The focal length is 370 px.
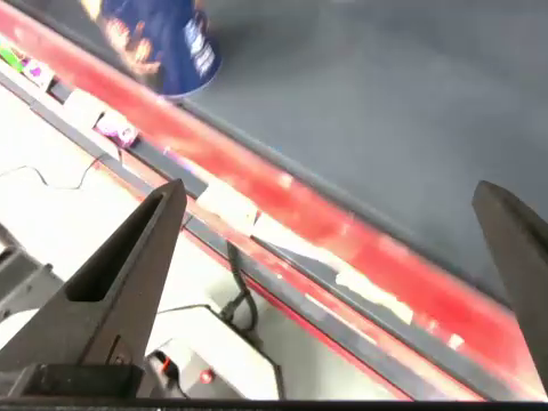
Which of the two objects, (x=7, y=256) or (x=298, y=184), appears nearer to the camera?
(x=298, y=184)

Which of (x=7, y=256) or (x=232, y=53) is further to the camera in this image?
(x=7, y=256)

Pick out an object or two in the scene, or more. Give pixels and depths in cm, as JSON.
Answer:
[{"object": "blue can", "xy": [159, 51], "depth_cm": 23.4}]

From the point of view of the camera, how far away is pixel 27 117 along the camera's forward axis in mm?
1647

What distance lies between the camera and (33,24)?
1.119 ft

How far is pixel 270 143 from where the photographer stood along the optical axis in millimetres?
246

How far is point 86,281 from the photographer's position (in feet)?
0.28

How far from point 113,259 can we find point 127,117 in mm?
254

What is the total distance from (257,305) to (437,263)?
96.6cm

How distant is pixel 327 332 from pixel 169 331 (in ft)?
1.32

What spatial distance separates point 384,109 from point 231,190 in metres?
0.12

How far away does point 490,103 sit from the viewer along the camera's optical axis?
23.7cm

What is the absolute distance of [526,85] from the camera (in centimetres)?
23.8

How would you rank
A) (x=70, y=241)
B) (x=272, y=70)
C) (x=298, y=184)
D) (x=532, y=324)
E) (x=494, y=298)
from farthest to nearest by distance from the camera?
(x=70, y=241) > (x=272, y=70) > (x=298, y=184) > (x=494, y=298) > (x=532, y=324)

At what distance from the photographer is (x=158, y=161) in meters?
0.78

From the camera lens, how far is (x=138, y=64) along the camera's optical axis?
24.4 centimetres

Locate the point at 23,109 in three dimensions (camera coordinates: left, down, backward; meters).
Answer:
(1.084, -0.418, -1.668)

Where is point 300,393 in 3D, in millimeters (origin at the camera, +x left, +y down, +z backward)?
(-71, 518, -1022)
